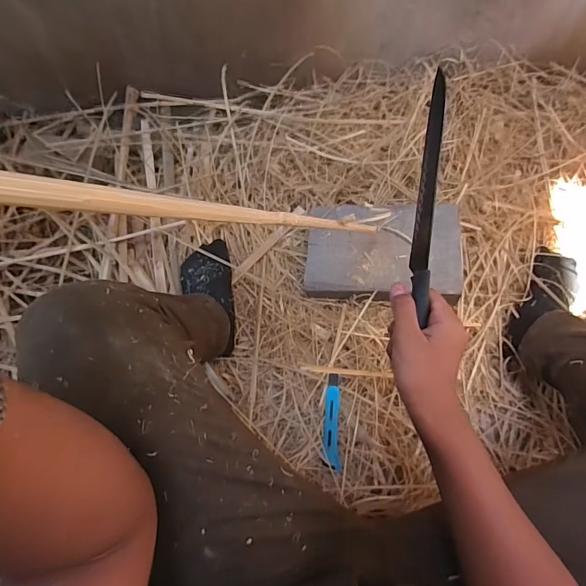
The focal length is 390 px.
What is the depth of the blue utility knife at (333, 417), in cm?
66.8
